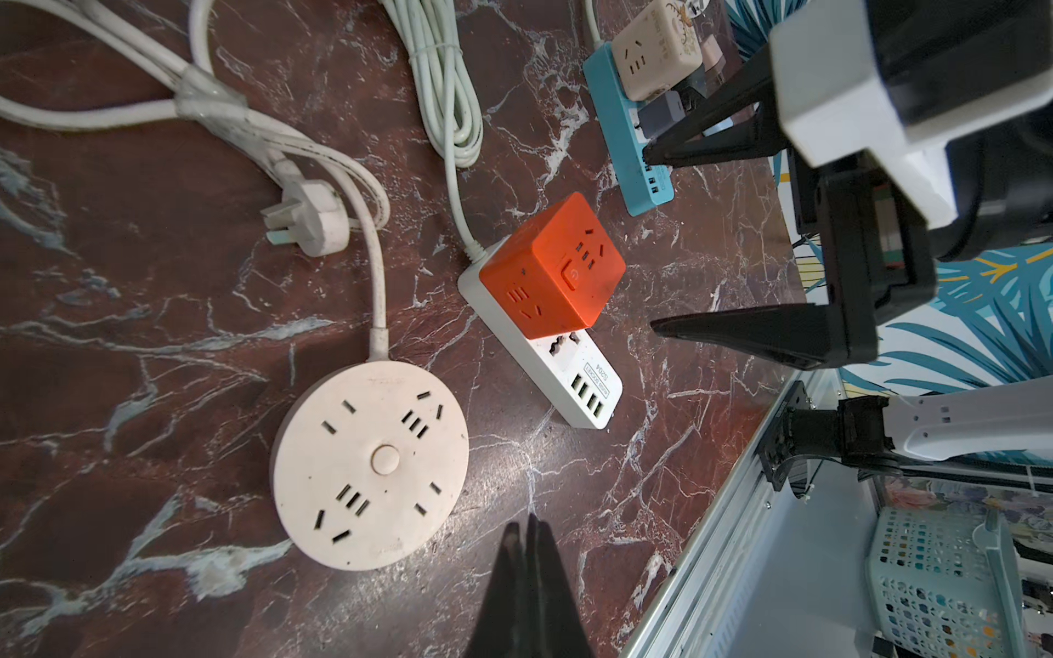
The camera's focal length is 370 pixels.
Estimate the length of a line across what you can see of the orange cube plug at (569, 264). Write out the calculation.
True size: about 8.0 cm
Endpoints: (507, 313), (608, 235)
Size in pixels = sqrt((608 - 507)^2 + (313 - 235)^2) = 128 px
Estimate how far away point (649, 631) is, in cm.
34.4
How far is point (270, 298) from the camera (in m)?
0.200
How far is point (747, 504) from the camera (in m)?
0.479
